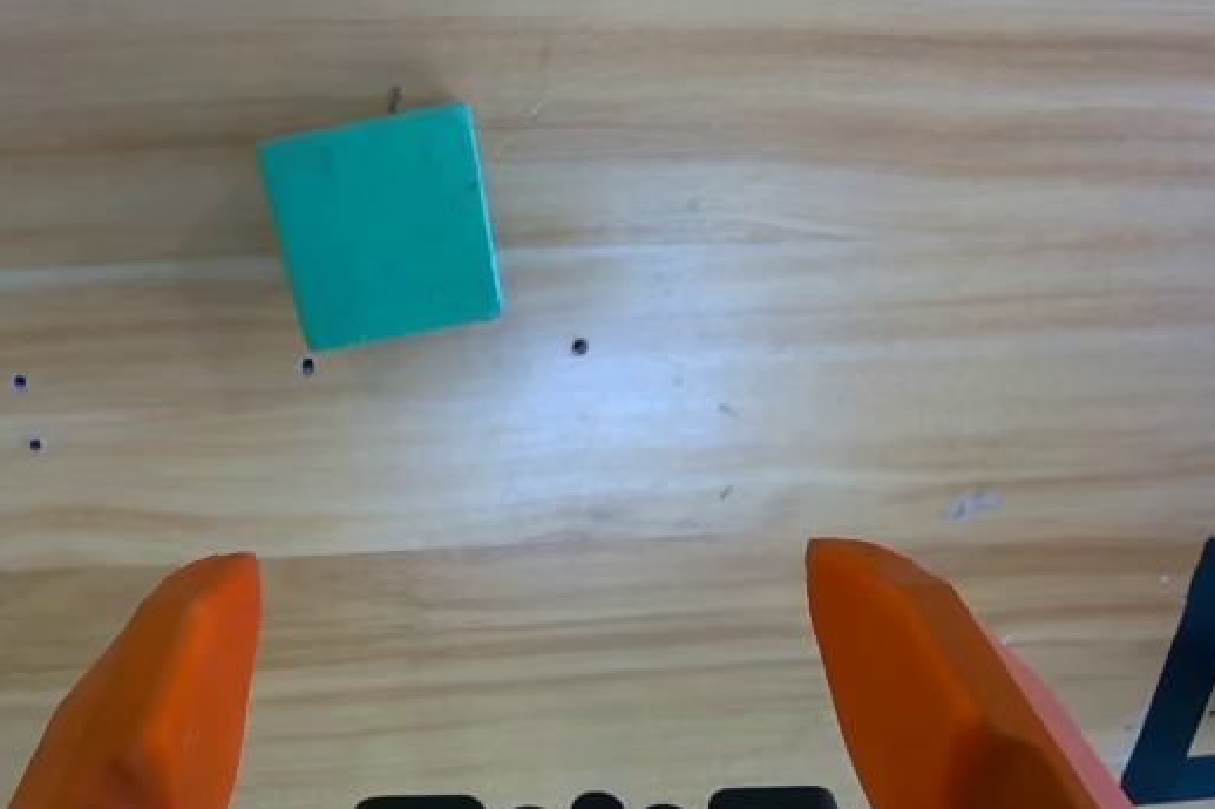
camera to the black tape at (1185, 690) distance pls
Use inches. approximately 11.5 inches
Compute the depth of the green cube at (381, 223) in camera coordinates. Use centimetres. approximately 17.5 centimetres
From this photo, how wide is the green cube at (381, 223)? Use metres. approximately 0.040 metres
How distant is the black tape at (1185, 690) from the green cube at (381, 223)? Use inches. approximately 11.6 inches
